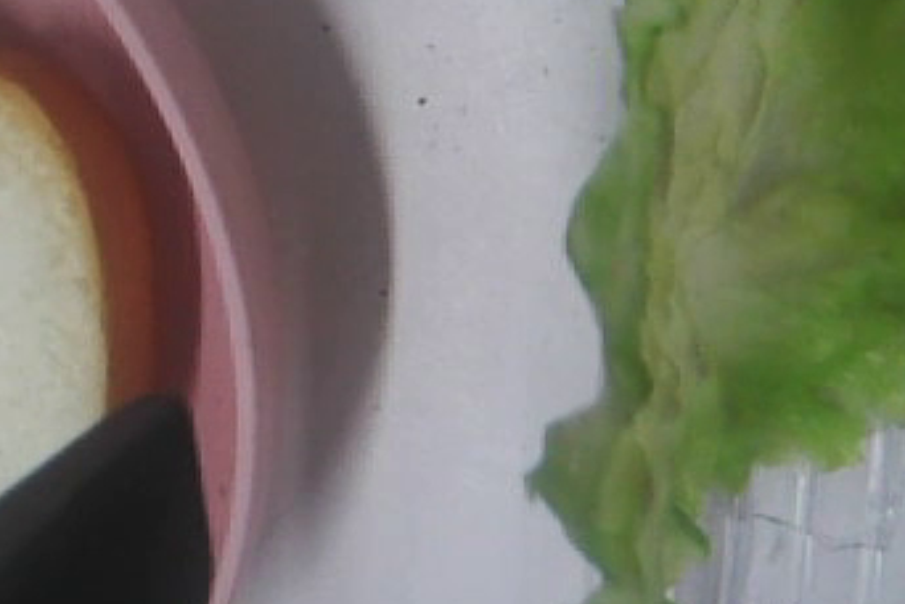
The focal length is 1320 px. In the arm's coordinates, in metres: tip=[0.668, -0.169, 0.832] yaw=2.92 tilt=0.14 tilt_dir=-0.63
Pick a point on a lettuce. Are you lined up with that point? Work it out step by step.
Lettuce: at (781, 234)
Where the gripper would land: (640, 438)
Error right in the picture ~ 0.014 m
Error up in the picture ~ -0.007 m, ignoring height (the point only appears above the landing spot because of the viewpoint)
Picture right, in the arm's axes = (cos(yaw), sin(yaw)) = (cos(2.92), sin(2.92)) = (-0.976, 0.220)
Picture up, in the arm's axes = (-sin(yaw), cos(yaw)) = (-0.220, -0.976)
Move = error right * picture right + error up * picture up = 0.014 * (-0.976, 0.220) + (-0.007) * (-0.220, -0.976) = (-0.012, 0.010) m
New position = tip + move = (0.668, -0.169) + (-0.012, 0.010) = (0.656, -0.159) m
Distance to move = sqrt((-0.012)**2 + 0.010**2) = 0.016 m
Lined up (within 0.02 m)? 0.016 < 0.02, so yes
